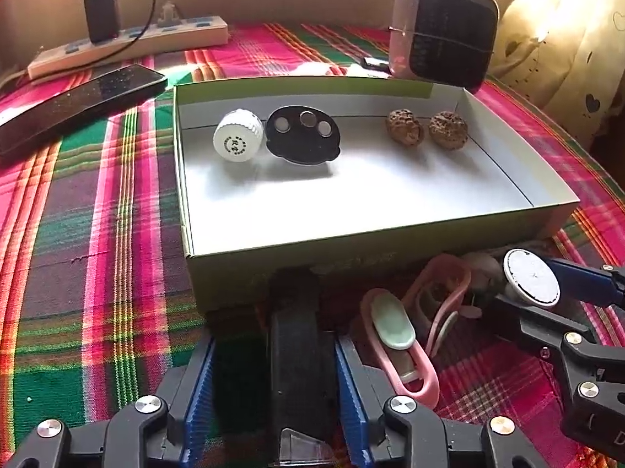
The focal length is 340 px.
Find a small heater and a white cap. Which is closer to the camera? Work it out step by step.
Small heater: pixel (442, 28), depth ≈ 24.8 cm
White cap: pixel (238, 136), depth ≈ 18.0 cm
Compare the depths: 18.0 < 24.8
Answer: white cap
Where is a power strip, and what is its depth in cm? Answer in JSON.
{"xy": [177, 39], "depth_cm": 33.2}
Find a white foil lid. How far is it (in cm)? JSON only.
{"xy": [531, 277], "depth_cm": 11.8}
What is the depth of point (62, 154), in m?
0.202
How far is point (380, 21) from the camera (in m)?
0.487
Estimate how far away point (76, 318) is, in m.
0.129
